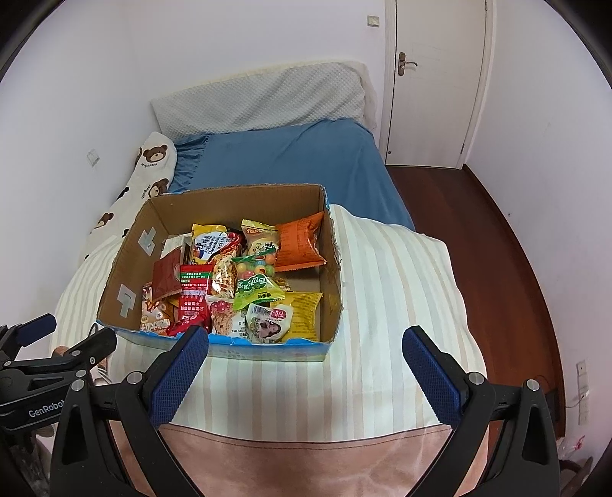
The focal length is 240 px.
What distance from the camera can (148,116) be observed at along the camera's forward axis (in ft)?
4.091

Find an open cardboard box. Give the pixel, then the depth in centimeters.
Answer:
[333,268], 31.0 centimeters

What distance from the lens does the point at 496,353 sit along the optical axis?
92.4 centimetres

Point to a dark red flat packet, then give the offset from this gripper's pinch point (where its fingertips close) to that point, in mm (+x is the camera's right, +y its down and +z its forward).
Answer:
(166, 277), offset (-226, -6, 210)

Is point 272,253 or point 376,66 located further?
point 376,66

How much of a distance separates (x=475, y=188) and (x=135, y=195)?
2.655 meters

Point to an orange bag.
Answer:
[300,243]

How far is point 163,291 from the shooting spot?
331 millimetres

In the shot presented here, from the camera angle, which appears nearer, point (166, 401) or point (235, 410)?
point (166, 401)

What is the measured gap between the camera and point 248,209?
0.410 metres

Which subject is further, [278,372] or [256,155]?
[256,155]

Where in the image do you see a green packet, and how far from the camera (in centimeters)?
(258, 293), 33.2 centimeters

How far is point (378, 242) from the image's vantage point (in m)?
0.449

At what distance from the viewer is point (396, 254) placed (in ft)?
1.398

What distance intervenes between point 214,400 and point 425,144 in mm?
2221

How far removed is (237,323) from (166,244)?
9.06 inches

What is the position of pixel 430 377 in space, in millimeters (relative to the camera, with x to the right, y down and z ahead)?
(53, 50, 80)

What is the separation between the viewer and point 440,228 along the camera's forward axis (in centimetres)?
144.7

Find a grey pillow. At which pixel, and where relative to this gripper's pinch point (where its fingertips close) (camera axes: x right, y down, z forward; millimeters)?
(260, 99), offset (-303, -1136, 1217)

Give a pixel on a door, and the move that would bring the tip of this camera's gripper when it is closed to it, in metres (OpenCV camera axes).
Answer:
(432,77), offset (0.967, -1.409, 1.050)

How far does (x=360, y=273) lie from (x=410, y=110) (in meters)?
1.761

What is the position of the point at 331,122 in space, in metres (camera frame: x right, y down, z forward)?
(0.182, -0.926, 1.413)

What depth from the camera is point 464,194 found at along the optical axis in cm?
165.2
